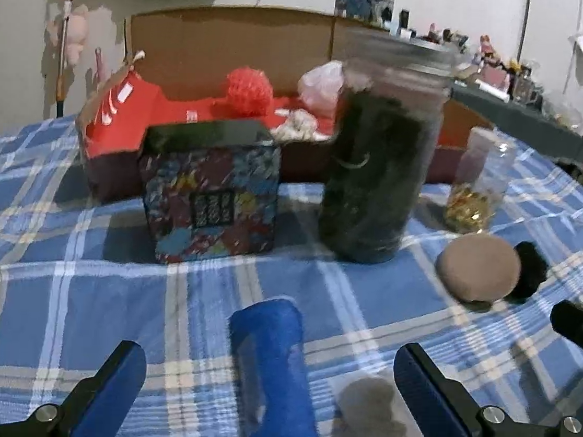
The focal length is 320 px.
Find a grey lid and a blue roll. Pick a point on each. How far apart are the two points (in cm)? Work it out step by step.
Grey lid: pixel (364, 44), depth ≈ 11.6 cm
Blue roll: pixel (266, 333), depth ≈ 12.8 cm
Difference across the image ≈ 13.3 cm
Depth difference = 12.8 - 11.6 = 1.2 cm
Distance = √(difference across the image² + depth difference²) = √(13.3² + 1.2²) = 13.4 cm
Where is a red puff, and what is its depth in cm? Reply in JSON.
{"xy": [248, 86], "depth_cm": 31.7}
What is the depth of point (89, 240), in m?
0.179
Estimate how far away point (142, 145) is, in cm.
13.8
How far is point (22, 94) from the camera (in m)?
0.936
